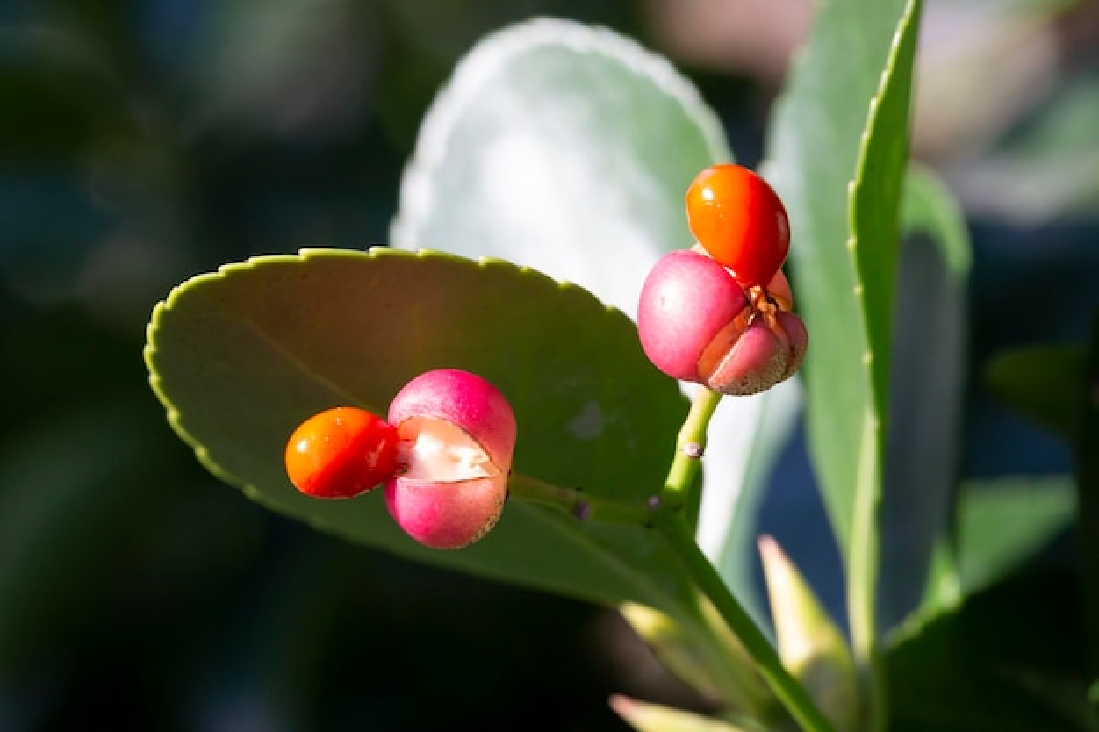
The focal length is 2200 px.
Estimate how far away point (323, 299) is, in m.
0.135
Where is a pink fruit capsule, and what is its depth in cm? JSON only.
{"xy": [450, 457], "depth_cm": 12.2}
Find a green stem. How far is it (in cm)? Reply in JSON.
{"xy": [689, 452], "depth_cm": 13.1}
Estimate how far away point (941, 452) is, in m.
0.187
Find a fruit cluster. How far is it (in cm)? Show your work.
Position in the image: (725, 290)
Opposite edges: (717, 390), (736, 165)
Apparent size = √((736 − 717)² + (390 − 165)²) = 226 px
Physical size ≈ 1.3 cm
Depth = focal length × physical size ÷ apparent size = 2200 × 1.3 ÷ 226 = 12.7 cm
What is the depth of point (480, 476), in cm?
12.2
